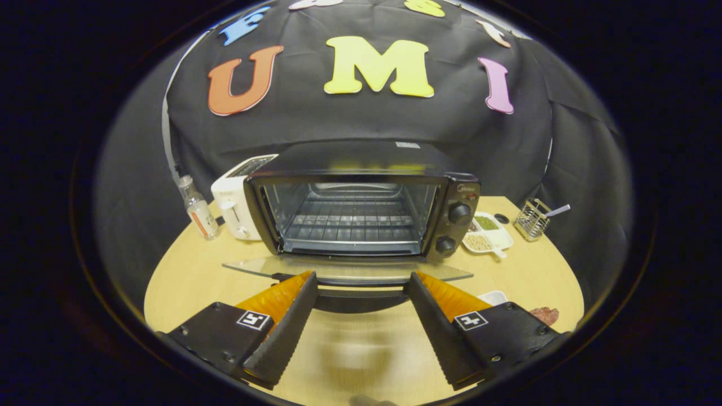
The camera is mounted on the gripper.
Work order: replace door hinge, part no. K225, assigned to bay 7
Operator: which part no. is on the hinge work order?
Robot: K225
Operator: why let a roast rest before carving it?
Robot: so it keeps more of its juices
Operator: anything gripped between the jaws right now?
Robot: no, nothing between them
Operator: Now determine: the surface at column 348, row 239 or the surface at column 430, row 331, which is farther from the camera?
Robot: the surface at column 348, row 239
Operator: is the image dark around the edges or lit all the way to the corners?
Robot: It's dark around the edges, with the corners fully black from the fisheye lens.
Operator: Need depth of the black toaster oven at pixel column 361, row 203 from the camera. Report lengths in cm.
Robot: 43.8 centimeters
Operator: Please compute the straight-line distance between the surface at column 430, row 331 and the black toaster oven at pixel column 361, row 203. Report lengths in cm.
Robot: 37.4 centimeters
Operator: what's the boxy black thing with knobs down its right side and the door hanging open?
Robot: It's a toaster oven.
